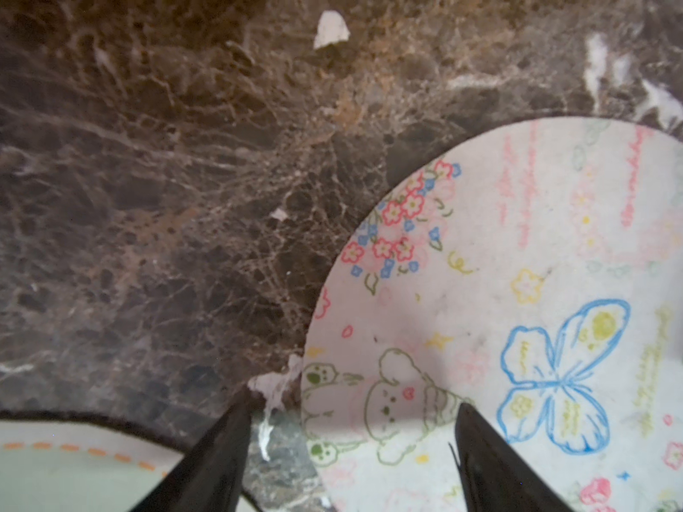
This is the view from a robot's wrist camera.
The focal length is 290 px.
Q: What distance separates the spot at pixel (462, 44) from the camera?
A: The camera is 8.4 centimetres from the spot at pixel (462, 44).
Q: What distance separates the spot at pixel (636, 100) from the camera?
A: The camera is 9.0 centimetres from the spot at pixel (636, 100).
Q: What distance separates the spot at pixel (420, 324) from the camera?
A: The camera is 9.5 centimetres from the spot at pixel (420, 324).
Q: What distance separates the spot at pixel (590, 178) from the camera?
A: The camera is 9.2 centimetres from the spot at pixel (590, 178).
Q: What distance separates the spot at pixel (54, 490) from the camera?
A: The camera is 9.5 centimetres from the spot at pixel (54, 490).
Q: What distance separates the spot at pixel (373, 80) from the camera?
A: The camera is 8.5 centimetres from the spot at pixel (373, 80).
